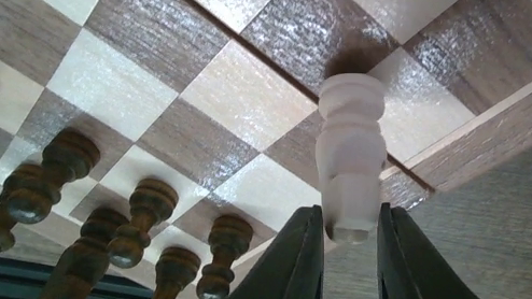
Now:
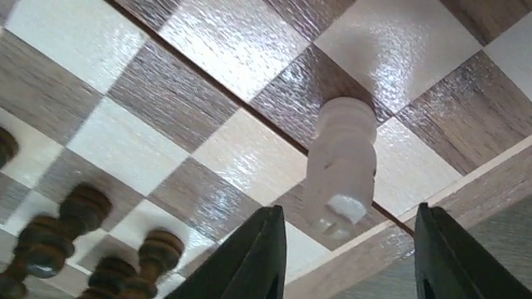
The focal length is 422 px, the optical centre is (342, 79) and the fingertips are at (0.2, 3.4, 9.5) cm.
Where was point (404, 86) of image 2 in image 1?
[413, 12]
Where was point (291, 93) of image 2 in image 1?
[286, 21]
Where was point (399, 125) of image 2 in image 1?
[406, 58]
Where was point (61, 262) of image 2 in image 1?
[48, 210]
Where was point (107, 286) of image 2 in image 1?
[98, 236]
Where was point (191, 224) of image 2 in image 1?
[184, 172]
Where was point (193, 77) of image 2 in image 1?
[177, 4]
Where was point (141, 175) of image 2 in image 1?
[128, 118]
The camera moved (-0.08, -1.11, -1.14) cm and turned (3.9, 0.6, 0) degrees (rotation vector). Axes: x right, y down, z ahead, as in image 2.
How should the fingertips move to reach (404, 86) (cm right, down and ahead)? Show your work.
Same point in image 1: (413, 12)
Lens distortion: small
With the camera's turn undone = (413, 12) rotated by (-3.9, -0.6, 0) degrees = (408, 41)
Shift in y = 41 − 86 = -45 px
Pixels from centre = 41 − 79 = -38 px
Depth = (focal length × move down − pixels from centre × move ahead) ÷ shift = (422 × (-1.11) − (-38) × (-1.14)) ÷ (-45) = (-468.42 − 43.32) ÷ (-45) = -511.74 ÷ (-45) = 11.4 cm
Right of the camera = (x − centre x) × depth ÷ focal length = (404 − 342) × 11.4 ÷ 422 = 1.7 cm
Down from the camera = (y − centre y) × depth ÷ focal length = (86 − 79) × 11.4 ÷ 422 = 0.2 cm
From the fingertips = (right, down, depth) − fingertips = (1.7, 0.2, 11.4) − (0.2, 3.4, 9.5) = (1.5, -3.2, 1.9) cm
Between the fingers? no
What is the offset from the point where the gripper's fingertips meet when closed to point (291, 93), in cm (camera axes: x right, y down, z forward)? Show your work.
Same point in image 1: (286, 21)
Lens distortion: small
With the camera's turn undone = (286, 21) rotated by (-3.9, -0.6, 0) degrees = (282, 50)
Shift in y = 50 − 93 = -43 px
Pixels from centre = 50 − 79 = -29 px
Depth = (focal length × move down − pixels from centre × move ahead) ÷ shift = (422 × (-1.11) − (-29) × (-1.14)) ÷ (-43) = (-468.42 − 33.06) ÷ (-43) = -501.48 ÷ (-43) = 11.7 cm
Right of the camera = (x − centre x) × depth ÷ focal length = (291 − 342) × 11.7 ÷ 422 = -1.4 cm
Down from the camera = (y − centre y) × depth ÷ focal length = (93 − 79) × 11.7 ÷ 422 = 0.4 cm
From the fingertips = (right, down, depth) − fingertips = (-1.4, 0.4, 11.7) − (0.2, 3.4, 9.5) = (-1.6, -3.0, 2.2) cm
Between the fingers? no
